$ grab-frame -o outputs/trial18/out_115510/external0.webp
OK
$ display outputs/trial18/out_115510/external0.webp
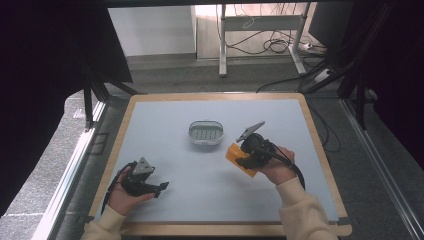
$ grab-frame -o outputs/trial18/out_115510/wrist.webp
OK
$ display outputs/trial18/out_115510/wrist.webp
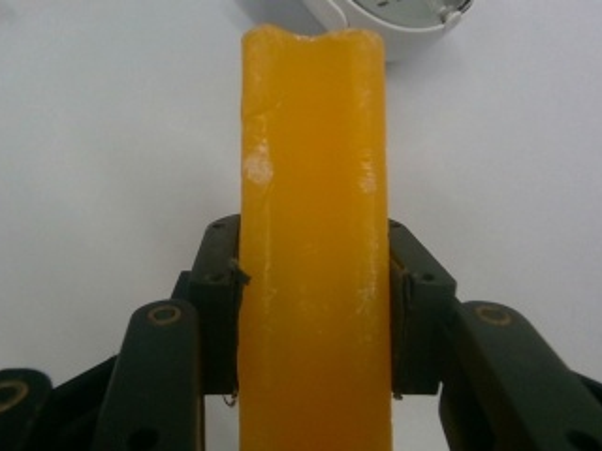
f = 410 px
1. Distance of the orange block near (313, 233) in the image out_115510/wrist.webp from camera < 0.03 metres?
no
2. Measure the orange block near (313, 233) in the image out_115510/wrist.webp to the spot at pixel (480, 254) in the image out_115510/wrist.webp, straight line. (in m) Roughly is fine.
About 0.17 metres, straight-line.
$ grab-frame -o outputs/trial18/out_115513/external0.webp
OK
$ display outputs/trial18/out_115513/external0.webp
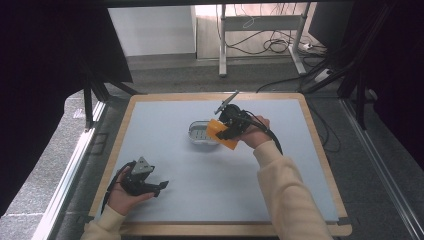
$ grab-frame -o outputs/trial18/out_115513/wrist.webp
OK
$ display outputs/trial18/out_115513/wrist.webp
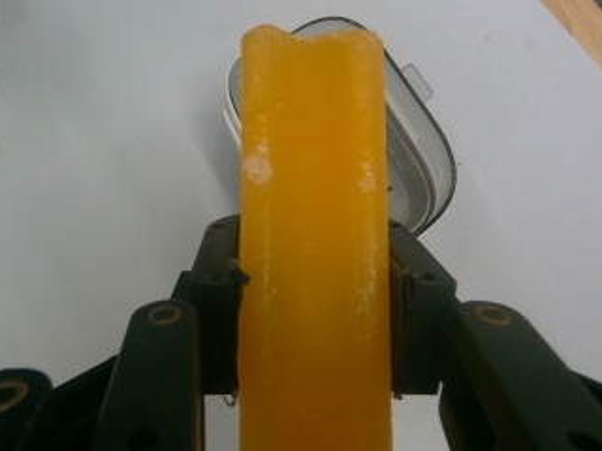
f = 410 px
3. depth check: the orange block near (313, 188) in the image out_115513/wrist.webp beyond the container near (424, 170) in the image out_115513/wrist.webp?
no
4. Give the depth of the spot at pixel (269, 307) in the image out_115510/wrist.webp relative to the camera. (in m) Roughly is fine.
Depth: 0.08 metres.
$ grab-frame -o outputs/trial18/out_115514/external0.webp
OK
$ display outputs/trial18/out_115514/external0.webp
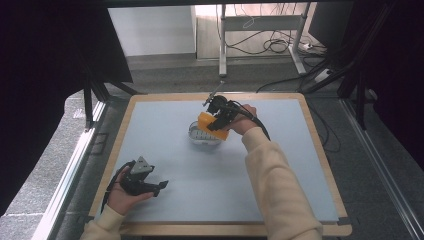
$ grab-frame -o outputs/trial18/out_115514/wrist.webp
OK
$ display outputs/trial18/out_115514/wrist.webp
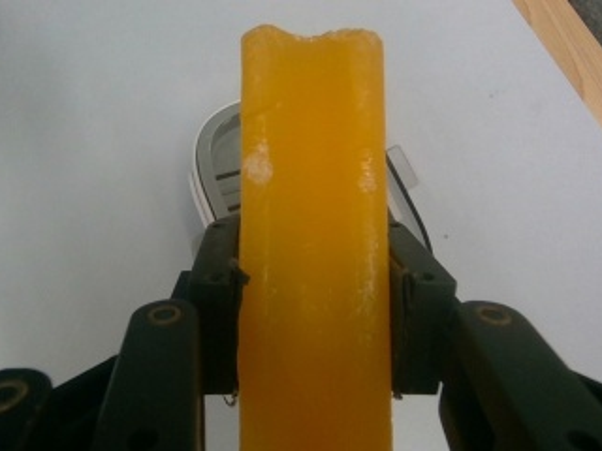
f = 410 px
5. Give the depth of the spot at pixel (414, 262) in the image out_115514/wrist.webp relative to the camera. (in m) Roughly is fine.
Roughly 0.08 metres from the viewpoint.
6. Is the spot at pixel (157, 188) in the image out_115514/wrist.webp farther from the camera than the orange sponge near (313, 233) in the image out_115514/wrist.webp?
yes
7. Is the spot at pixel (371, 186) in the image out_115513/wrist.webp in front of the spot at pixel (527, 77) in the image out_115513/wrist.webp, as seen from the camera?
yes
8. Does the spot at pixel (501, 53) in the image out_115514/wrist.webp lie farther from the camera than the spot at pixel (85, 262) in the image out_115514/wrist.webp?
yes
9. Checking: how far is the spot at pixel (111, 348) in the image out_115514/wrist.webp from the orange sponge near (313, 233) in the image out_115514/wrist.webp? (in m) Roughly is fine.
I'd say 0.17 metres.
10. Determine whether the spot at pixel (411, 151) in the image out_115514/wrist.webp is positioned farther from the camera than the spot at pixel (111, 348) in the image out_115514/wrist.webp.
yes
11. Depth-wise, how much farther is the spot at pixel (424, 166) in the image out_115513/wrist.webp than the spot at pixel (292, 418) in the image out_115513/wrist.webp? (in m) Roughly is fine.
Looks like 0.12 metres.
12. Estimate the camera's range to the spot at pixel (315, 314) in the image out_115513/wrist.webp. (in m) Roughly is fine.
Looks like 0.08 metres.
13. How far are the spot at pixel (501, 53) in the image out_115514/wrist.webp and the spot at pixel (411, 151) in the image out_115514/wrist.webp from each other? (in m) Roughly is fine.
0.10 metres or so.
